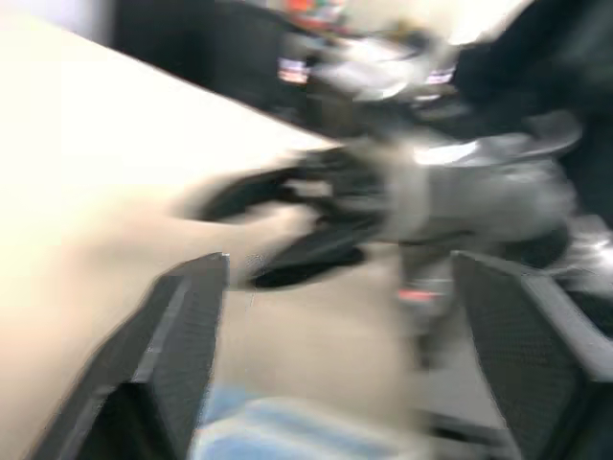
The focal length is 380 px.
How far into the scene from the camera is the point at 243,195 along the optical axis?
0.785 ft

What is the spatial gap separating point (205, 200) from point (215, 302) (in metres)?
0.154

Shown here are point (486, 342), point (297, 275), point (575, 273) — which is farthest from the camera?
point (575, 273)

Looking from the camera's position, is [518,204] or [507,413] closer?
[507,413]

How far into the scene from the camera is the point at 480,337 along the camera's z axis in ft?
0.289

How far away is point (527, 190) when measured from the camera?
0.781 feet

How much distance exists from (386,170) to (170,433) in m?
0.163

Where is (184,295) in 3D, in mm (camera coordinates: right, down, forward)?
(-23, 12, 72)

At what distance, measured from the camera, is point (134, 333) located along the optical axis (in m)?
0.064

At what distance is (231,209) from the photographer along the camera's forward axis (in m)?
0.238

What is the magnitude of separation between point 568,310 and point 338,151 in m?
0.165

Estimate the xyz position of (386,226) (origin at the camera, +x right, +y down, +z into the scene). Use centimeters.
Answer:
(4.3, -0.3, 20.4)

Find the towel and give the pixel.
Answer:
(287, 432)

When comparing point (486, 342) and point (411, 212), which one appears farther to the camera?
point (411, 212)

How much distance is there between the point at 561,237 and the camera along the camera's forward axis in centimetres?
26.6

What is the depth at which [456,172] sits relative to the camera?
21.5 centimetres

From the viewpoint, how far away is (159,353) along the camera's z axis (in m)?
0.061

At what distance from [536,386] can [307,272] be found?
13.1 centimetres
